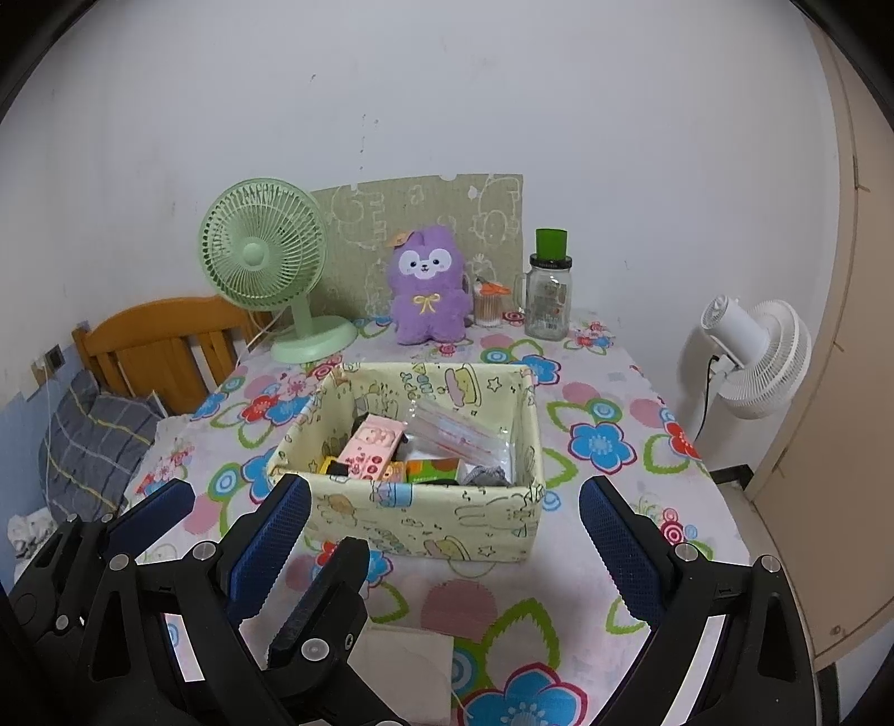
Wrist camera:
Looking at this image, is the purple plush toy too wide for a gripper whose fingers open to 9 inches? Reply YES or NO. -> NO
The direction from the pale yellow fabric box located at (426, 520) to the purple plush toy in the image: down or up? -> up
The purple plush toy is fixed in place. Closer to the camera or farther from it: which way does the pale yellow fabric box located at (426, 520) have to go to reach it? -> farther
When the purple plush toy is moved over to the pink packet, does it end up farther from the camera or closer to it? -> closer
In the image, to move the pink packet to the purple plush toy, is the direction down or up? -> up
